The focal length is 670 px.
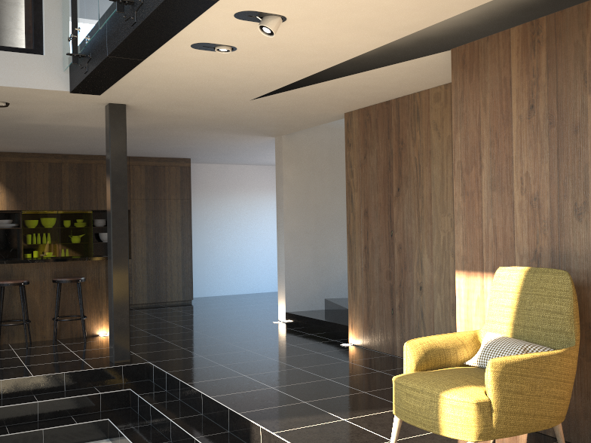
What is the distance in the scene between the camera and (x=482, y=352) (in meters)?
4.01

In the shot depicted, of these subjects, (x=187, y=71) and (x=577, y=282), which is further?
(x=187, y=71)

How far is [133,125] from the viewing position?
27.7ft

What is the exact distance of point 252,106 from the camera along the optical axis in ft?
23.9

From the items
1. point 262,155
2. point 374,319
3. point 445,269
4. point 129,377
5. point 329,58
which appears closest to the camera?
point 329,58

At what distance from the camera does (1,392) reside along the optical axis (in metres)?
6.25

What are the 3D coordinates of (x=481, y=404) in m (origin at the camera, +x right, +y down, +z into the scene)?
(0.95, 0.93, 3.40)

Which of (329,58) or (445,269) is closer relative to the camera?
(329,58)

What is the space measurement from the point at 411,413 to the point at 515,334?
88 cm

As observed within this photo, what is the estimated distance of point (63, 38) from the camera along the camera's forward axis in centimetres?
624

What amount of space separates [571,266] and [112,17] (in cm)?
358

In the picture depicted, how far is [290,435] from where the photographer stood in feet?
14.5

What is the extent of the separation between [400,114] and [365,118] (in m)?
0.62

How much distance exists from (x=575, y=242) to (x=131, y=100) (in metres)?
4.56

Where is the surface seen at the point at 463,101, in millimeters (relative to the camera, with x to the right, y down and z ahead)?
(1236, -886, 4918)

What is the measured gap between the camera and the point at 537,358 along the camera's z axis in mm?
3531

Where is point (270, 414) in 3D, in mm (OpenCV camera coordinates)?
(-185, 1418, 4901)

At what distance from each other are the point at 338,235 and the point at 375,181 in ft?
8.71

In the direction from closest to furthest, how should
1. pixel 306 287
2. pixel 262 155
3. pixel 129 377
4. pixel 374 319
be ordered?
pixel 129 377 < pixel 374 319 < pixel 306 287 < pixel 262 155

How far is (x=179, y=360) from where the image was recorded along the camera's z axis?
276 inches

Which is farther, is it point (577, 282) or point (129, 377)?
point (129, 377)

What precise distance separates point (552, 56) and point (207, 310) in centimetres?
806

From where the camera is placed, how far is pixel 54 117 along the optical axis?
7719 millimetres
